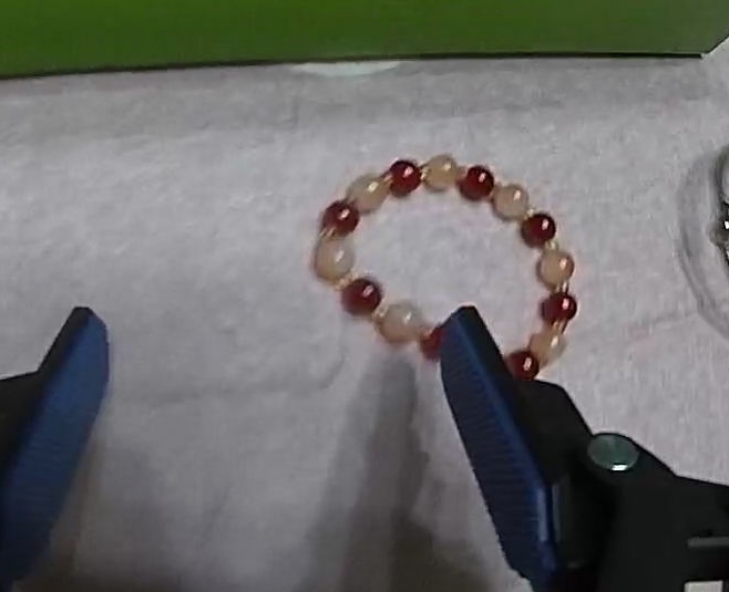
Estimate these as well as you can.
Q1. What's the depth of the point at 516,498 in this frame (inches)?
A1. 3.5

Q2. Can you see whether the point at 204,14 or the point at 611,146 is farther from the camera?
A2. point at 611,146

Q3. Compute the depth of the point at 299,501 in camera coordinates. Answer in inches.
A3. 5.2

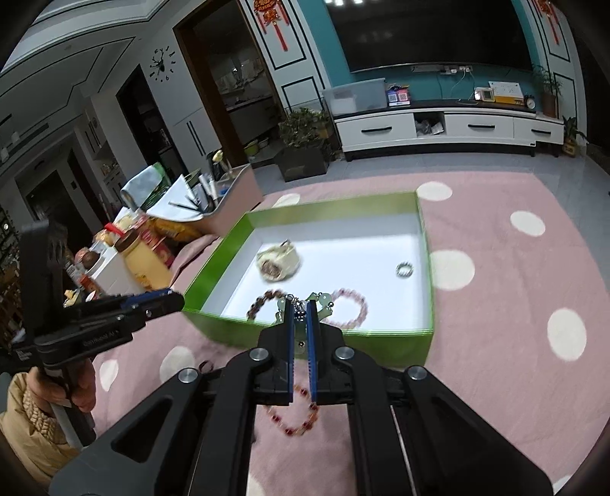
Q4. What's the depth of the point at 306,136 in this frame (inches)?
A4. 72.5

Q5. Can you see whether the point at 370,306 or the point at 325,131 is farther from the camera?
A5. point at 325,131

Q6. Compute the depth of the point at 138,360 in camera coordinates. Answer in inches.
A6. 11.5

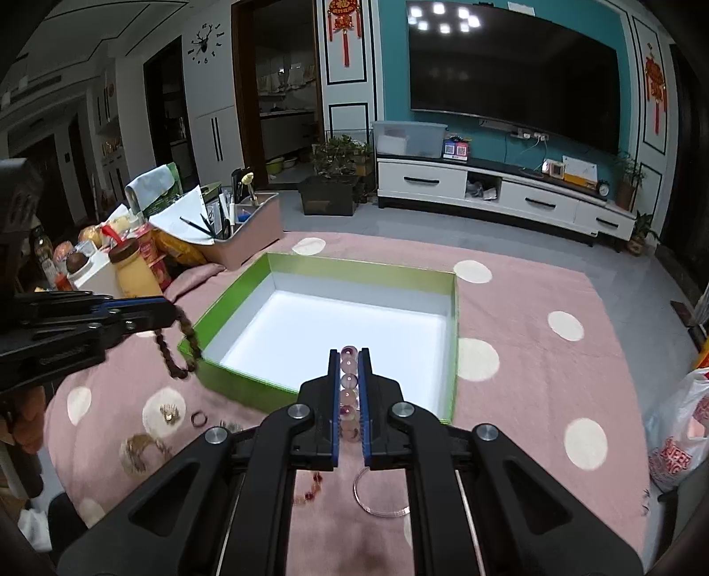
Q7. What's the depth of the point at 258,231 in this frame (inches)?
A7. 20.9

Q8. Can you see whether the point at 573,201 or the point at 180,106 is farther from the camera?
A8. point at 180,106

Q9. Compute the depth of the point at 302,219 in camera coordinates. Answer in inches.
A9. 72.7

